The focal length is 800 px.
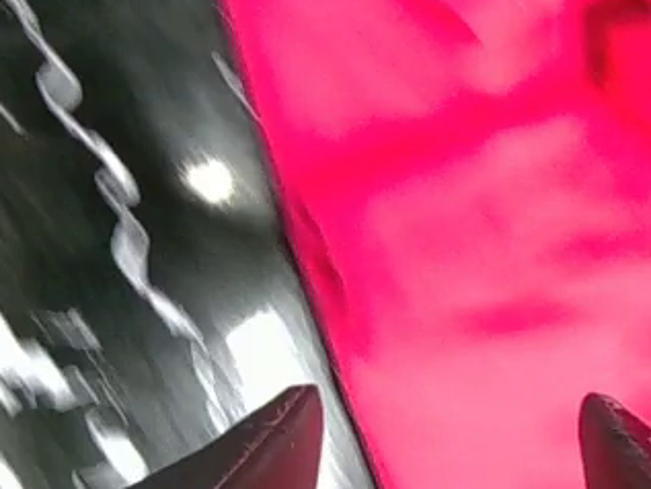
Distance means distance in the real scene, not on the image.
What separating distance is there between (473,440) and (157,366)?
8.8cm

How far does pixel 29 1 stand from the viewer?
0.608 ft

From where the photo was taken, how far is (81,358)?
0.20m

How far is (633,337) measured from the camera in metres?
0.23

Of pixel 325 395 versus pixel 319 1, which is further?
pixel 325 395

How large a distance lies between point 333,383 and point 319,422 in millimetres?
71

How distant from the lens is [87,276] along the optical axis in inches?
7.78

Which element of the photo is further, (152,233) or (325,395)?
(325,395)

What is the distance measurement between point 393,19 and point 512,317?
85mm

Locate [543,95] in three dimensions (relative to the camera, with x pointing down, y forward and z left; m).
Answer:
(-0.040, 0.214, -0.059)

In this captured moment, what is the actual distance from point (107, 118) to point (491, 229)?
97mm

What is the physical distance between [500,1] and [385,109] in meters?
0.04

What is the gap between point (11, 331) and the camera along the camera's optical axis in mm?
194

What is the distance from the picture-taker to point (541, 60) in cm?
21.3

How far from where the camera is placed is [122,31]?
0.629 ft

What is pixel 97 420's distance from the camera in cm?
20.3

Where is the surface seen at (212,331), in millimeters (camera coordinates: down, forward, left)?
(22, 209, 28)

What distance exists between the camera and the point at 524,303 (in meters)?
0.22

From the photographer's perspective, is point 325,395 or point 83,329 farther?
point 325,395

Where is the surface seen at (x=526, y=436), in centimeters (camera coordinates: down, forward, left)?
(5.7, 22.7, -5.9)
